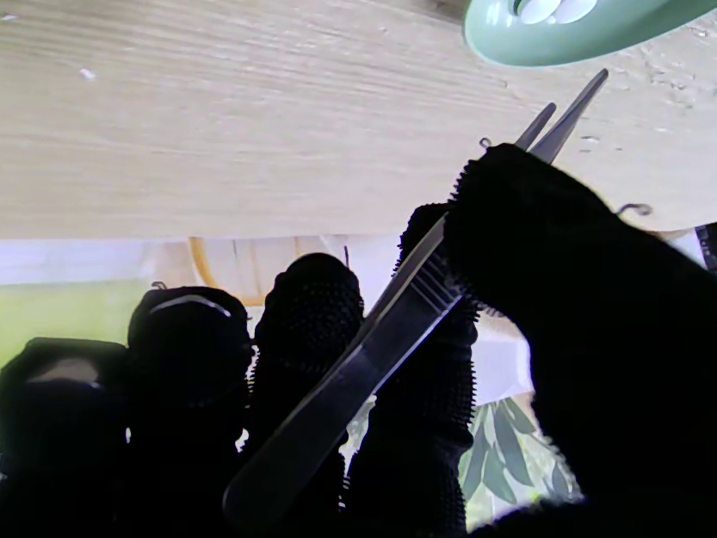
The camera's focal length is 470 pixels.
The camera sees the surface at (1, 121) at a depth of 19 centimeters.
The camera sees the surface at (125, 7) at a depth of 15 centimeters.
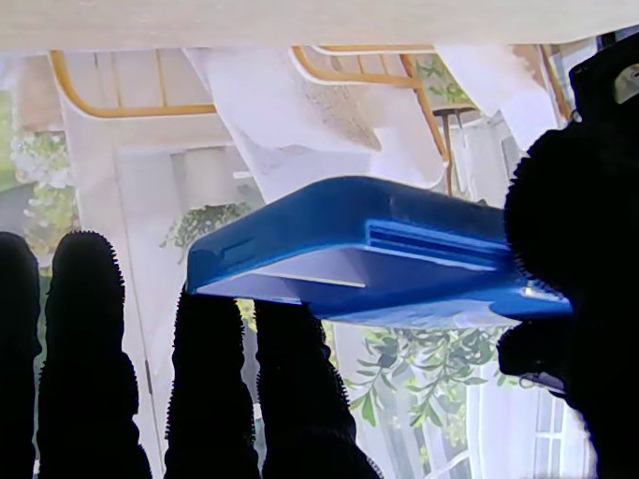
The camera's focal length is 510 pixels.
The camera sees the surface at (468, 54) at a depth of 78 centimeters.
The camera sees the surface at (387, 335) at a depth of 72 centimeters.
